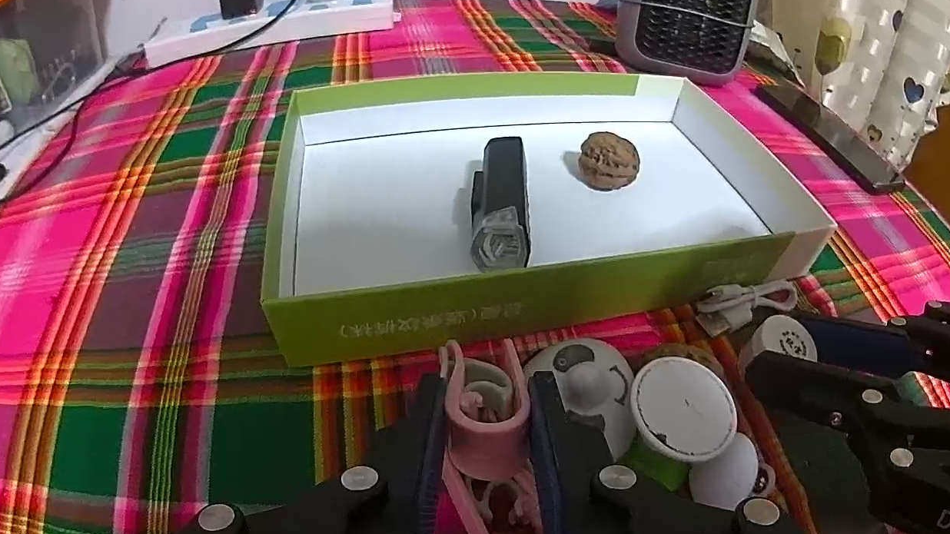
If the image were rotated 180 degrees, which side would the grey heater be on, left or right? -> left
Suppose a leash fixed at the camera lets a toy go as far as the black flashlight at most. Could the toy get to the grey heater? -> no
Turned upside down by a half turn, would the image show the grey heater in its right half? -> no
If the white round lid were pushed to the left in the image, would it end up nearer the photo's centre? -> yes
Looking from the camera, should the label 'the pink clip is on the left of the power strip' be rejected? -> yes
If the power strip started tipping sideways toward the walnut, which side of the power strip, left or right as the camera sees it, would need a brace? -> right
